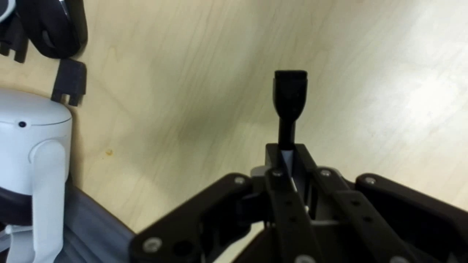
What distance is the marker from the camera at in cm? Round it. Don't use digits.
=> sixteen centimetres
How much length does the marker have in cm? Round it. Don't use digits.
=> five centimetres
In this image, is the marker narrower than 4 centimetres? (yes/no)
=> yes
